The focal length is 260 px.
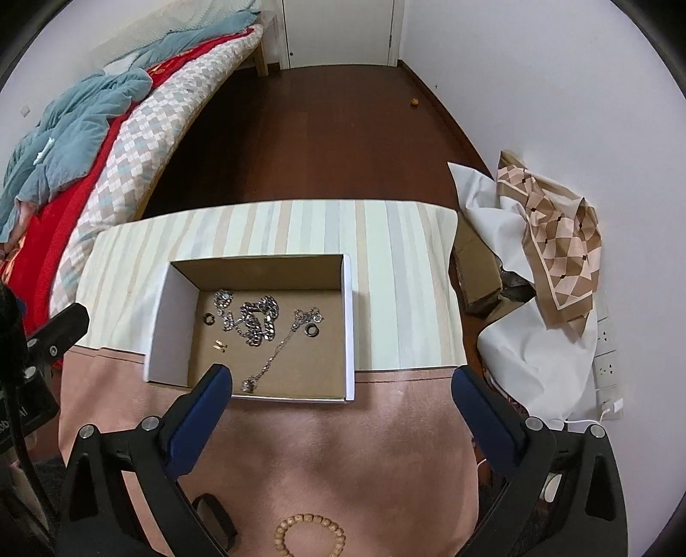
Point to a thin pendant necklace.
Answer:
(275, 354)

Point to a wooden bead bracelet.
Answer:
[310, 538]

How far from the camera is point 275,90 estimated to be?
133.5 centimetres

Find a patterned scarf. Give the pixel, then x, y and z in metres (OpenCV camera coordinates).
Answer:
(558,244), at (0.540, -0.118, 0.485)

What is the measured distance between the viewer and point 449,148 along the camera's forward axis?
1.074 m

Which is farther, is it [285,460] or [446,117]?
[446,117]

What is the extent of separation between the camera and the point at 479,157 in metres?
0.945

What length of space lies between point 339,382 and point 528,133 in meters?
0.942

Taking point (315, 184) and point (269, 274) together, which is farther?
point (315, 184)

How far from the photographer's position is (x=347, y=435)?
22.9 centimetres

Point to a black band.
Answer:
[219, 521]

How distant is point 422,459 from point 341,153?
3.669 feet

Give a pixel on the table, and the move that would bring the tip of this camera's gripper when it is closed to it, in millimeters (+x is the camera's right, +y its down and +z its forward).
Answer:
(386, 256), offset (52, -77, 177)

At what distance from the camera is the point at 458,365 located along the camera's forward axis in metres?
0.261

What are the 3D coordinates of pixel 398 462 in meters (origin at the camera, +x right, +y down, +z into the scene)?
(0.056, 0.169, 0.216)

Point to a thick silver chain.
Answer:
(260, 321)

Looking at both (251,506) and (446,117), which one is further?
(446,117)

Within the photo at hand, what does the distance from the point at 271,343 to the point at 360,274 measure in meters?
0.123

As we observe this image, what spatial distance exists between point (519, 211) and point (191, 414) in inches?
31.84

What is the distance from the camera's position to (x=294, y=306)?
27.9 cm

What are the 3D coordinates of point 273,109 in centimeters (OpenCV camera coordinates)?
(-38.2, -103.4, 121.1)

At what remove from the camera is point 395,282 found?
0.961ft

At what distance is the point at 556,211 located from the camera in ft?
1.682
